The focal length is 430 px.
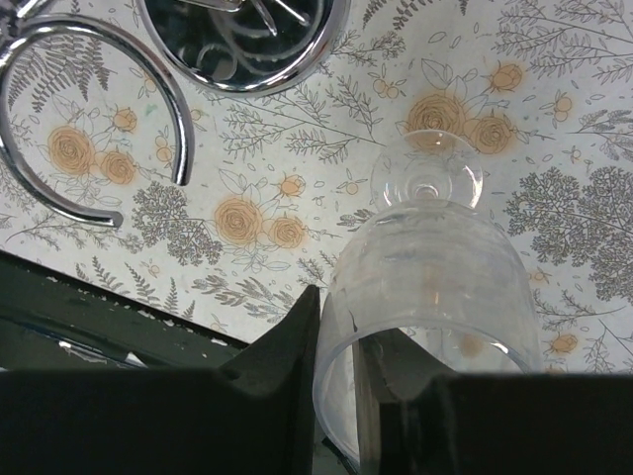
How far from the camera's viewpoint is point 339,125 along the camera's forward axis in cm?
31.9

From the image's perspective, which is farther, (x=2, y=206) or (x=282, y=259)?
(x=2, y=206)

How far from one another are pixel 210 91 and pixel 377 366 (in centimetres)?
28.1

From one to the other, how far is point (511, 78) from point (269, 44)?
0.17 metres

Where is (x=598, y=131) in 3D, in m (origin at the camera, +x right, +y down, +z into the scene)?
(0.200, -0.076, 0.291)

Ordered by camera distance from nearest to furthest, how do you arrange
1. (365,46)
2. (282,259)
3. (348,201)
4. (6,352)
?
(365,46), (348,201), (282,259), (6,352)

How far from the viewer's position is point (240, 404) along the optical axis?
1.68 inches

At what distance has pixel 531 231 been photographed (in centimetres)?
32.1

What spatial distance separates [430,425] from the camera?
0.04 metres

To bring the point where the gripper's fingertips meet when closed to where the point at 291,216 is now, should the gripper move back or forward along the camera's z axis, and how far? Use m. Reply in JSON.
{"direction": "forward", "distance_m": 0.198}

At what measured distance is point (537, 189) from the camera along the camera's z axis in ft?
1.02

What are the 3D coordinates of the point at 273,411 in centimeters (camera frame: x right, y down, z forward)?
(-0.5, 1.9, 4.6)

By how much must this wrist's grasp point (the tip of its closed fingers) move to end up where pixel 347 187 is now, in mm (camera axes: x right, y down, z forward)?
(17, -59, 184)

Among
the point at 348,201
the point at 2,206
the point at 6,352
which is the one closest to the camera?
the point at 348,201

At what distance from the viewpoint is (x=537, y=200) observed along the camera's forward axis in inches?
12.32

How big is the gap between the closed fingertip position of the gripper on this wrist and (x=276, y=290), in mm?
227

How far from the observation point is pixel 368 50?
11.78 inches

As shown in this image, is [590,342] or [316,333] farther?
[590,342]

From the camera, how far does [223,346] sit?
0.40 m

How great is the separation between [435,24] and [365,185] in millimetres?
121

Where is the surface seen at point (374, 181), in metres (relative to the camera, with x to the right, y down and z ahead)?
(0.044, -0.043, 0.326)

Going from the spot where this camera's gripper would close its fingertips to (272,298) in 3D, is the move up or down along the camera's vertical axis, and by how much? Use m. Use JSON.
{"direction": "down", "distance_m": 0.033}

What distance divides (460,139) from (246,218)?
17.7 centimetres

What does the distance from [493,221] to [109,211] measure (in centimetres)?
29.8

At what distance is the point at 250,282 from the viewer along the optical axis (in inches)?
14.64

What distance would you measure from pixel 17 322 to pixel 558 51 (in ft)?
1.69

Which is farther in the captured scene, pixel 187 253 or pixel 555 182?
pixel 187 253
